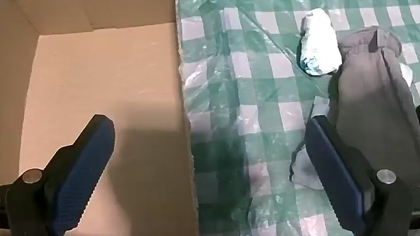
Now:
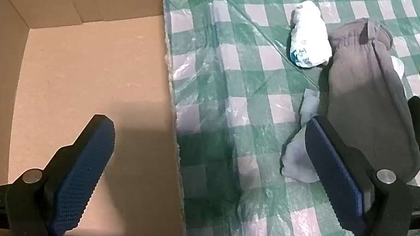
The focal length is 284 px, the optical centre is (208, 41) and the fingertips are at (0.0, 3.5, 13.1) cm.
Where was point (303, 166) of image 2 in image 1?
[312, 173]
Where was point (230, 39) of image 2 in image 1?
[241, 47]
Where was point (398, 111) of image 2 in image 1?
[407, 117]
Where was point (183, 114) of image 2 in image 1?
[195, 121]
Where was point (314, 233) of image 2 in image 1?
out of view
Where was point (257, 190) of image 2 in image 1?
[267, 197]
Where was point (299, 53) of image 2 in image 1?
[309, 61]
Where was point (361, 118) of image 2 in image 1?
[370, 125]
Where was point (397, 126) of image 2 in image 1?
[406, 133]
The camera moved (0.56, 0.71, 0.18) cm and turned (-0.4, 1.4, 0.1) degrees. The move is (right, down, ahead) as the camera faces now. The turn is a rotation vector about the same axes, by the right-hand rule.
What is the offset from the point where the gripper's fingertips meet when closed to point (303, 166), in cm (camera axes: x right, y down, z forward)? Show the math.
In image 1: (312, 173)
Lens distortion: too large to triangulate
Estimated depth: about 26.3 cm
Right of the camera: about 9.9 cm
Down from the camera: about 13.1 cm
From the fingertips = (right, down, depth) - fingertips = (9.9, 13.1, 26.3) - (0.0, 3.5, 13.1) = (9.9, 9.6, 13.2) cm
If I closed now, would that point be between the fingertips? no
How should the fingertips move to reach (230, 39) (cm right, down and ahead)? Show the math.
In image 1: (241, 47)
Lens distortion: small
Without the rotation = (241, 47) rotated by (0.4, -1.4, -0.1) degrees = (234, 45)
Parallax in y = 45 - 39 = 6 px, too small to triangulate
Estimated depth: about 35.5 cm
Right of the camera: about 2.8 cm
Down from the camera: about -0.1 cm
From the fingertips = (right, down, depth) - fingertips = (2.8, -0.1, 35.5) - (0.0, 3.5, 13.1) = (2.8, -3.6, 22.4) cm
If I closed now, would that point be between the fingertips? no
